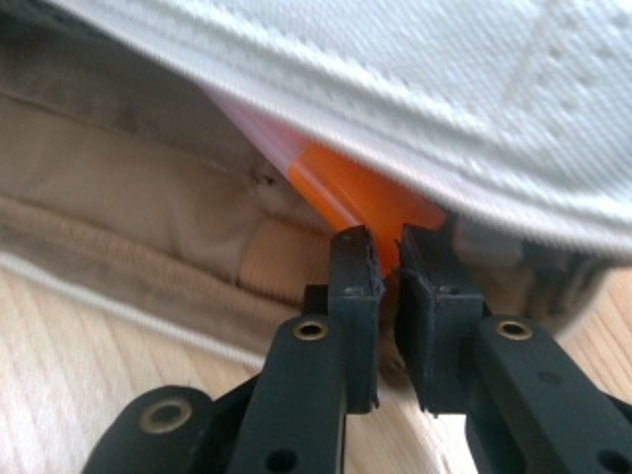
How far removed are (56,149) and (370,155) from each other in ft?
0.428

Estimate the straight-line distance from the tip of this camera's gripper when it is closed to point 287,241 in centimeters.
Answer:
3.3

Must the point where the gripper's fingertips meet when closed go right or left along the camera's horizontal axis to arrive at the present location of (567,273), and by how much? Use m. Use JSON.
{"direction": "right", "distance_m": 0.057}

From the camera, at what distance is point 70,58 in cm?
15.8

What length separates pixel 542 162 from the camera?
58mm

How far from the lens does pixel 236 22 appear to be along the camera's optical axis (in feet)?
0.216

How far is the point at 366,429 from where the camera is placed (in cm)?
11.2

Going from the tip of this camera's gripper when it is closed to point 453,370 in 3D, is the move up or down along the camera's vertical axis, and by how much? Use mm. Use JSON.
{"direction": "down", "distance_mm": 17}

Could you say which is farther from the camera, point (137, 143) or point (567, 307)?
point (137, 143)

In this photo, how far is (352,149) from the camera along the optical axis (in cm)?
6.1

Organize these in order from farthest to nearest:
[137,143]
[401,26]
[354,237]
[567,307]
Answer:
[137,143] → [567,307] → [354,237] → [401,26]

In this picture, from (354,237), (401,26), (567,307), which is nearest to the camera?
(401,26)

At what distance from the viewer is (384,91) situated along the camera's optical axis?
0.061m

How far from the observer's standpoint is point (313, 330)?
0.072 meters

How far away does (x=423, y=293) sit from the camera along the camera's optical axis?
0.076 m

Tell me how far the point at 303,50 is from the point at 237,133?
8.5 centimetres

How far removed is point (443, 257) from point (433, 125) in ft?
0.099

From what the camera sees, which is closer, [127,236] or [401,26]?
[401,26]

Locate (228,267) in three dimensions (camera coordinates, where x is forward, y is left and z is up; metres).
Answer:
(0.131, 0.026, -0.009)

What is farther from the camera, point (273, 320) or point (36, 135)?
point (36, 135)

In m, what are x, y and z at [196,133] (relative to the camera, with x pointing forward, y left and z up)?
(0.147, 0.040, 0.035)

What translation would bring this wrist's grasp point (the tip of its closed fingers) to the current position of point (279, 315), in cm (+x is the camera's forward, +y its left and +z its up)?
(1.3, 2.7, -1.6)

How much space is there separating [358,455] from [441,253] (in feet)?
0.198

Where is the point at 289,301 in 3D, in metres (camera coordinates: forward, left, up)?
(0.126, 0.007, -0.019)

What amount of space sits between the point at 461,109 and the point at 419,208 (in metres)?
0.038

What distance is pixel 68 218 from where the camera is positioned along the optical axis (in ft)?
0.452
